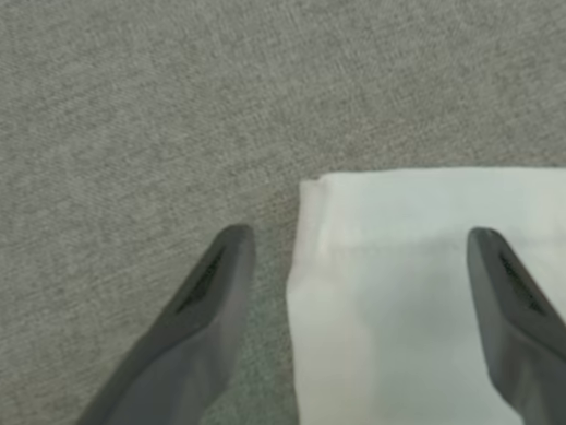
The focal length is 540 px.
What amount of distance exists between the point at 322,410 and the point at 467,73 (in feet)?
0.273

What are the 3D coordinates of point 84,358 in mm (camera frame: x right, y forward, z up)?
(-43, 122, -32)

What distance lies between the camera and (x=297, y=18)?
13.2 cm

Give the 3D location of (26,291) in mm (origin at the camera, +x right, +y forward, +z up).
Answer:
(-57, 127, -18)

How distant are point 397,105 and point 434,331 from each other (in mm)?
52

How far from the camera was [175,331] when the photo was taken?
0.270 ft

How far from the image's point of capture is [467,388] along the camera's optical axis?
0.359 ft

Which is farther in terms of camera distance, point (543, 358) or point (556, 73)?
point (556, 73)

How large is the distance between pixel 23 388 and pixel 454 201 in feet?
0.339

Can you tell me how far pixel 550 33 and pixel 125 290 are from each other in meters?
0.116

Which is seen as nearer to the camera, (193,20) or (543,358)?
(543,358)

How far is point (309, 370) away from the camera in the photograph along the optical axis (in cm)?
11.5

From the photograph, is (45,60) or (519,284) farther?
(45,60)

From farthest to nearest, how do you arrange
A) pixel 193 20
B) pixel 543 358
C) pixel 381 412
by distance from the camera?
pixel 193 20 → pixel 381 412 → pixel 543 358

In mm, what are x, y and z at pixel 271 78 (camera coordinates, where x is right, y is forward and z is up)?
(-3, 129, 32)

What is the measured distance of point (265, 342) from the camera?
4.62 inches

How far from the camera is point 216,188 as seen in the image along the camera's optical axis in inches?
4.94

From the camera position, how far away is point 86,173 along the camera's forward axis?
131 millimetres

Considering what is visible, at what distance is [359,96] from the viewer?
0.125 m

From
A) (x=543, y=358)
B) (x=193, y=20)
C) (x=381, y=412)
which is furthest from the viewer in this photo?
(x=193, y=20)

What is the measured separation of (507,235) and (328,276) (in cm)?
4.0

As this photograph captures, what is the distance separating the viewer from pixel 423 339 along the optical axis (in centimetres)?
11.3

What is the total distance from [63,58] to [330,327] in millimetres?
94
